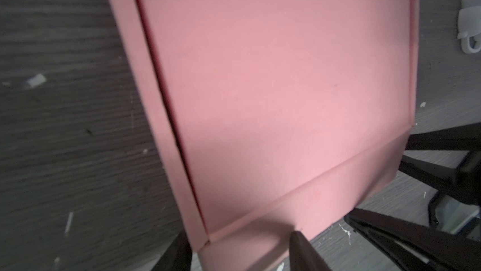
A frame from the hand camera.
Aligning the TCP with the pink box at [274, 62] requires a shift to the right.
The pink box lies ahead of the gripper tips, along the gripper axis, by 11 mm.
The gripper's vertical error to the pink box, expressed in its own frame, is 79 mm up.
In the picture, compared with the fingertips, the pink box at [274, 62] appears higher.
